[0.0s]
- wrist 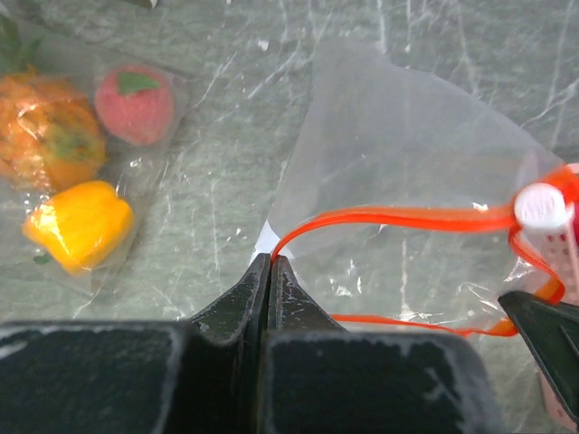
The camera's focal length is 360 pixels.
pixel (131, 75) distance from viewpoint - 32.4cm.
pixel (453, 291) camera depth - 41.1cm.
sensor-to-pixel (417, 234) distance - 41.4cm.
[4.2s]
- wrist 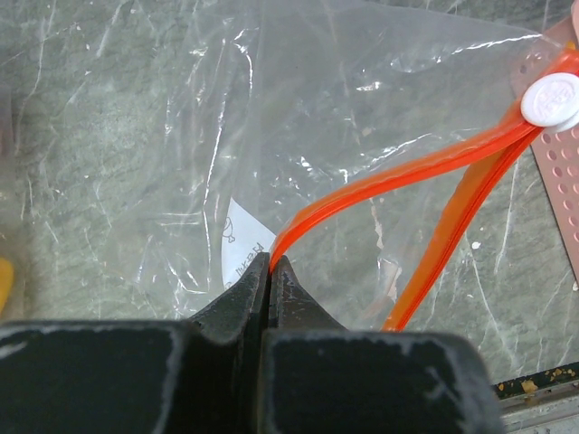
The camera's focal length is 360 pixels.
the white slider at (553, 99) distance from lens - 10.5cm.
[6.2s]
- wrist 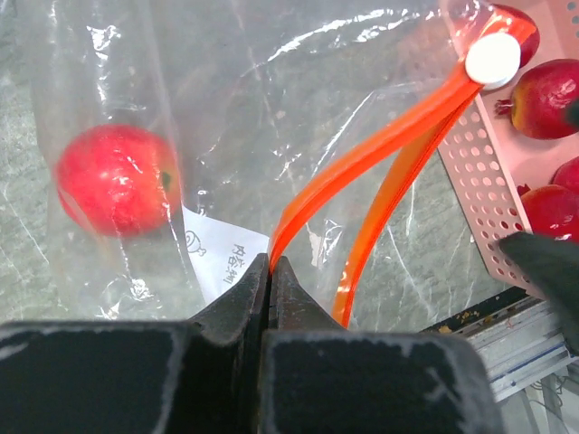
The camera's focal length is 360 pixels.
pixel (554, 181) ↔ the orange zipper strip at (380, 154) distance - 35.9cm.
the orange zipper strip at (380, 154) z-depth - 12.0cm.
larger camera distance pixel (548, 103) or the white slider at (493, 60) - Pixel (548, 103).
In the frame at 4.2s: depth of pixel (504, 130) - 11.5cm.
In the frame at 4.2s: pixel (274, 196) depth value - 30.2cm.
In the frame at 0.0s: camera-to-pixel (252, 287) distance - 10.4cm.
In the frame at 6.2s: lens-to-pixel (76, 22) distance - 27.7cm.
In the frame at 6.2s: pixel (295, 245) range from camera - 33.2cm.
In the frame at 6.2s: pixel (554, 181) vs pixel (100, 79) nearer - Pixel (100, 79).
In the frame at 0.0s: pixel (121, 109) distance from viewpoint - 31.9cm.
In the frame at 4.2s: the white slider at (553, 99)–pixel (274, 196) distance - 21.7cm.
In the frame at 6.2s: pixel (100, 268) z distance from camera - 29.4cm.
